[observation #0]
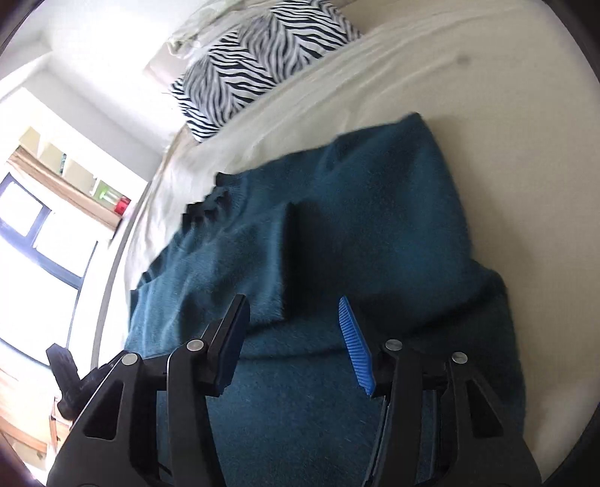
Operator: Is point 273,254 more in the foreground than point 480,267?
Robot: no
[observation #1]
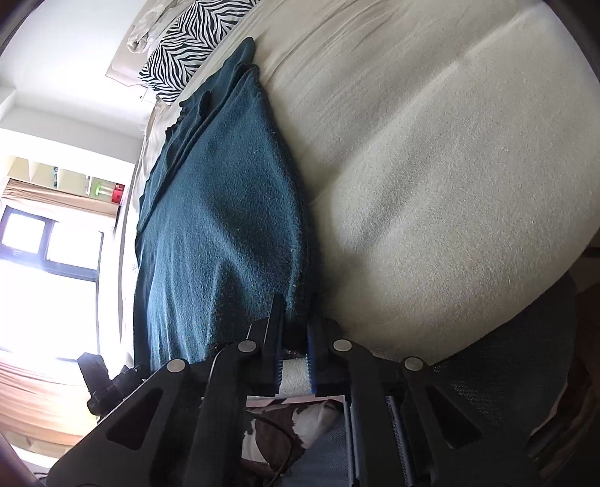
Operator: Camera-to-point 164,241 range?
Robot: about 34.5 cm
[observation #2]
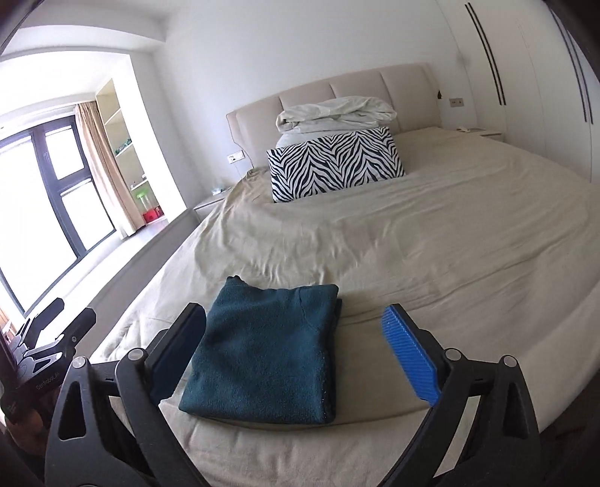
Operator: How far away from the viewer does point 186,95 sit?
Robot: about 185.6 cm
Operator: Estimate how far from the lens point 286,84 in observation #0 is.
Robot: about 44.3 cm
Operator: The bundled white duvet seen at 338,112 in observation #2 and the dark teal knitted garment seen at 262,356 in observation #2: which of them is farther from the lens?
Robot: the bundled white duvet
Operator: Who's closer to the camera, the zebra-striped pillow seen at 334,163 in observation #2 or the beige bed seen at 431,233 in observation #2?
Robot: the beige bed
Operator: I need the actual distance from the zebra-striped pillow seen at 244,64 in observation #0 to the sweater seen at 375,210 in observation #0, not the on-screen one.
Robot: about 60.8 cm
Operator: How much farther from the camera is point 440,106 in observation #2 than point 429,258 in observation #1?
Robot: 149.5 cm
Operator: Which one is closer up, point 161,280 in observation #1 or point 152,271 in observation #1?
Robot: point 161,280 in observation #1
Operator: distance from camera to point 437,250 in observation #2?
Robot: about 40.8 cm
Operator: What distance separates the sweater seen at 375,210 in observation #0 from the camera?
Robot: about 14.4 cm
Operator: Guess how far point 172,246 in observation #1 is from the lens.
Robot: about 30.4 cm
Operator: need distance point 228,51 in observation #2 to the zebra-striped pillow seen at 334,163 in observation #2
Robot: about 180.4 cm
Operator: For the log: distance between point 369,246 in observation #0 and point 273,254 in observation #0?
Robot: about 7.1 cm
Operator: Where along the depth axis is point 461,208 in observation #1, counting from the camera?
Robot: about 8.2 cm
